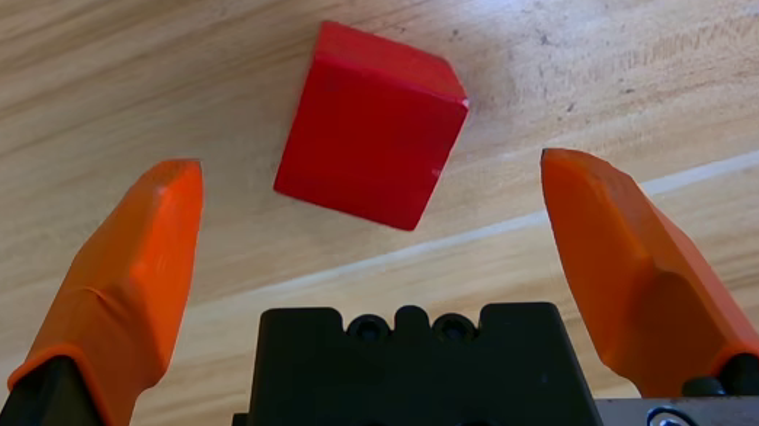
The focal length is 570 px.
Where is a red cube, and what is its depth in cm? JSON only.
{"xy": [383, 109], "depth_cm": 13.9}
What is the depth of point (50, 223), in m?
0.205
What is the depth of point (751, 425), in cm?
6.6
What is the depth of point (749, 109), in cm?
17.9
